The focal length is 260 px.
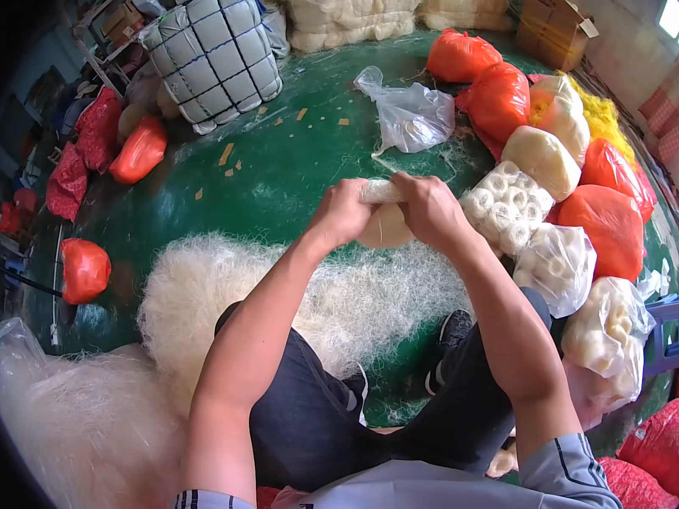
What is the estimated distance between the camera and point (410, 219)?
326 mm

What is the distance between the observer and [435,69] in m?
1.14

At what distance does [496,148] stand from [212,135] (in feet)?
4.80

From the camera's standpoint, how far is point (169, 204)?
3.790 feet

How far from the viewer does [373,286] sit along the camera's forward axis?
0.85 m

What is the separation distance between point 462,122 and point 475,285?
111.5 cm

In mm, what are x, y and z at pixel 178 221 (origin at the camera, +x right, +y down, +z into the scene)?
(-811, -163, 1114)

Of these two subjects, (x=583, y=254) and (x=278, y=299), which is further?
(x=583, y=254)

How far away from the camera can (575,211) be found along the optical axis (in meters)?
0.68

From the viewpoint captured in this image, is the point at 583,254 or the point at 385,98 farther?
the point at 385,98

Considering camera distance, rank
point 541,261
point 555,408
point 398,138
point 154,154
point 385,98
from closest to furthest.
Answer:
point 555,408 < point 541,261 < point 398,138 < point 385,98 < point 154,154

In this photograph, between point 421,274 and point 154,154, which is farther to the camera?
point 154,154

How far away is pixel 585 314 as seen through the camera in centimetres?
55.5

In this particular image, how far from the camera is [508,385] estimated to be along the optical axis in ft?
0.83

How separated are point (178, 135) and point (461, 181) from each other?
1646 millimetres

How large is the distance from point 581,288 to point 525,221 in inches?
11.47

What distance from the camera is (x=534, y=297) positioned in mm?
312

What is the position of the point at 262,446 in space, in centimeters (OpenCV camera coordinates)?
(-13.0, 29.9, 31.5)

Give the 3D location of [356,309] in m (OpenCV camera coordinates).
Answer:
(0.053, 0.175, 0.822)

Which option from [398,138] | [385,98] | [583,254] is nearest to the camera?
[583,254]

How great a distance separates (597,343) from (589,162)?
771 mm

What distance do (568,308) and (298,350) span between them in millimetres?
761

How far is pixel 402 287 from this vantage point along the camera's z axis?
830mm
